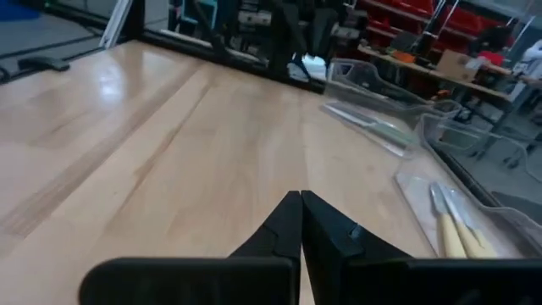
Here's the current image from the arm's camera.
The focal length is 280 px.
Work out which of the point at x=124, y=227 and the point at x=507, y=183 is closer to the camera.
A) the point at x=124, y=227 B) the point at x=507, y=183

A) the point at x=124, y=227

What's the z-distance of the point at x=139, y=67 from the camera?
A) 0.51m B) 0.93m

A) 0.51m

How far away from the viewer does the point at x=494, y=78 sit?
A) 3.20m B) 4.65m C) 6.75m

A) 3.20m

